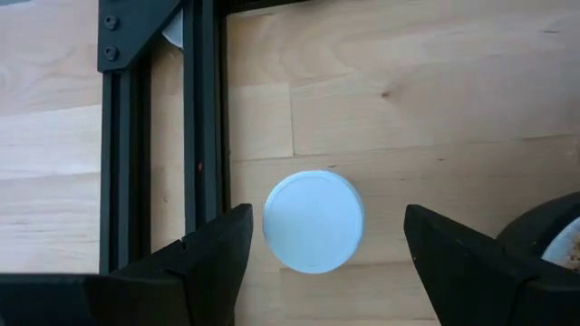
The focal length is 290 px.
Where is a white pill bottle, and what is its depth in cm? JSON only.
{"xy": [314, 220], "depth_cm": 9.9}
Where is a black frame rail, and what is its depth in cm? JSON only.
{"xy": [204, 127], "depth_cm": 16.4}
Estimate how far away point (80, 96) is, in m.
0.197
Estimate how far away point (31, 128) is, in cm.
20.2
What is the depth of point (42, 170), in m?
0.195
